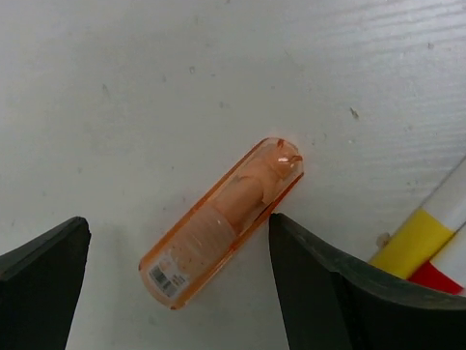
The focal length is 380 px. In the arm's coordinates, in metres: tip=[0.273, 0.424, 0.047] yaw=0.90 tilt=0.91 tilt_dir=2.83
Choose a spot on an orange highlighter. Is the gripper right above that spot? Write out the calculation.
Orange highlighter: pixel (214, 228)
Spot straight below the gripper: (182, 221)
Offset right in the image: about 0.014 m
Offset up in the image: about -0.002 m
Image right, in the arm's axes = (cos(yaw), sin(yaw)) = (cos(0.90), sin(0.90)) = (0.622, 0.783)
Image up, in the arm's axes = (-sin(yaw), cos(yaw)) = (-0.783, 0.622)
Move = offset right * image right + offset up * image up = 0.014 * (0.622, 0.783) + (-0.002) * (-0.783, 0.622) = (0.010, 0.010) m
Target = tip + move = (0.273, 0.424) + (0.010, 0.010) = (0.283, 0.434) m
Distance to move = sqrt(0.010^2 + 0.010^2) = 0.014 m
Lined up (within 0.02 m)? 0.014 < 0.02, so yes
